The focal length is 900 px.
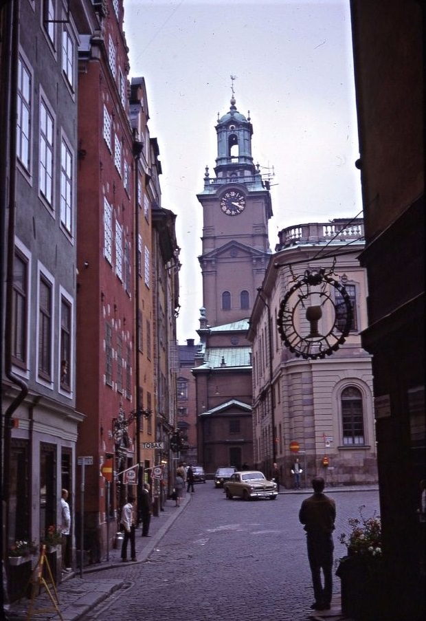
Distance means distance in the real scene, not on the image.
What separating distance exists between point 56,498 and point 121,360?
10.9 m

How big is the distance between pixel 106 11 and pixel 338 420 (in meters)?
30.0

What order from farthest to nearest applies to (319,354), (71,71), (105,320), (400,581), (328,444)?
(328,444) > (105,320) > (71,71) > (319,354) > (400,581)

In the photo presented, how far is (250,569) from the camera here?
18.6m

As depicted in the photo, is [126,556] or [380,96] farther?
[126,556]

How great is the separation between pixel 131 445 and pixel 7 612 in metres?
17.6

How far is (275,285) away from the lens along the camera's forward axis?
58375 millimetres

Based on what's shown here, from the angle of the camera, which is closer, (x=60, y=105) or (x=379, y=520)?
(x=379, y=520)

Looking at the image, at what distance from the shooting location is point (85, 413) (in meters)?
23.2

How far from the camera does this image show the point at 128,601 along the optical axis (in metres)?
15.2

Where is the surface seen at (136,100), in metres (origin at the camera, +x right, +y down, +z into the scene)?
(-3.10, -8.49, 36.34)

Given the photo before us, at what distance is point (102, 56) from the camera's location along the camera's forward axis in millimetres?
25547

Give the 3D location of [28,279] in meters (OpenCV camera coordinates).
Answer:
(-3.27, -0.55, 15.92)

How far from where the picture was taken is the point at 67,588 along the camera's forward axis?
16750 millimetres

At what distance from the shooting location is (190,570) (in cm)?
1917

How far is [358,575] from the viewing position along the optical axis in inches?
468

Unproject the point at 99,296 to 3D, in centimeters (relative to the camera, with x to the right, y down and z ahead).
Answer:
(-306, -39, 2417)

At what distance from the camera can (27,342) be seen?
15.7 metres

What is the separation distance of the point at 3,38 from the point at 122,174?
55.8 feet

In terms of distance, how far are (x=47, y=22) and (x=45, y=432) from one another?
827 centimetres

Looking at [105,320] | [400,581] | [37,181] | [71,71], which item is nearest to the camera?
[400,581]

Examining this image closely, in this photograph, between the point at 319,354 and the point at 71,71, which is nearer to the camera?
the point at 319,354

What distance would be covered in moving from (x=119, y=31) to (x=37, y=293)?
17.0 metres
